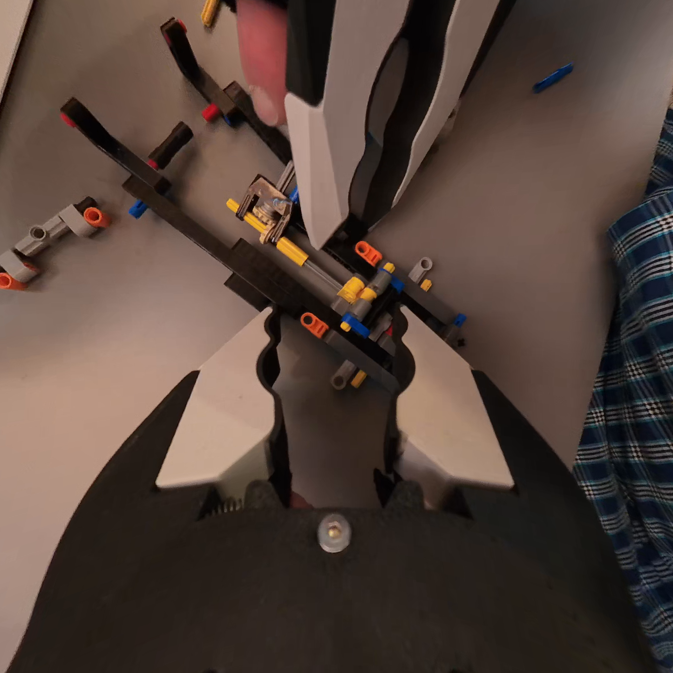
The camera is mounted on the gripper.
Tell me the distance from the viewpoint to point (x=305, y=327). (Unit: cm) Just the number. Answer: 15.6
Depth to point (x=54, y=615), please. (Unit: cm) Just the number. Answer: 4.3
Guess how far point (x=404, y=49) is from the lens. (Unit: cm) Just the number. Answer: 10.7
